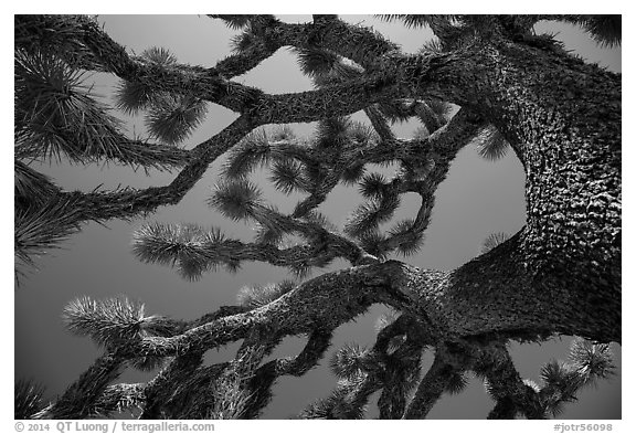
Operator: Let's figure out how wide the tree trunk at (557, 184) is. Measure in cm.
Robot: About 69.8 centimetres
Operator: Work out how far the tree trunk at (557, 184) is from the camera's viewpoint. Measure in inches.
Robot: About 65.6 inches
